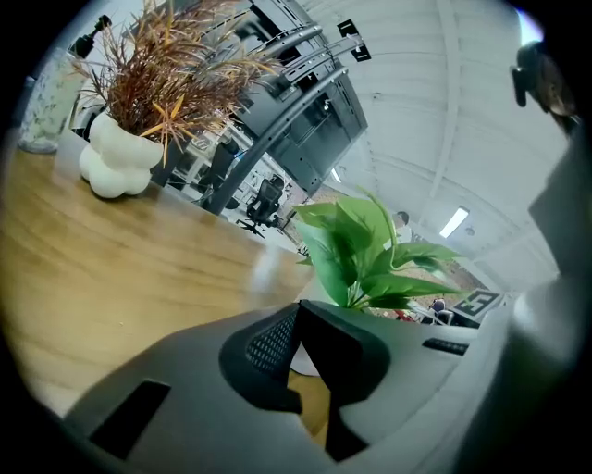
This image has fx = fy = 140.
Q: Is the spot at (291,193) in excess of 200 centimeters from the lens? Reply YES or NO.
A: YES
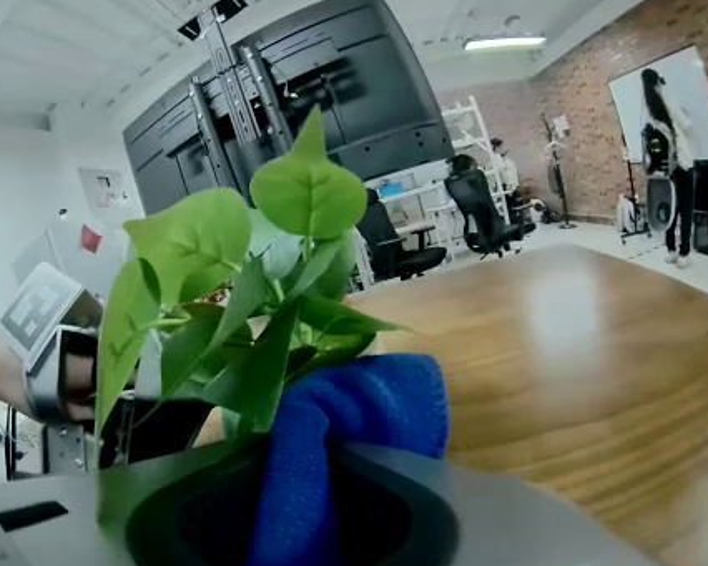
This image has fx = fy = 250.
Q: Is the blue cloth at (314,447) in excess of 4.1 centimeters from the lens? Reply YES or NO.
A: YES
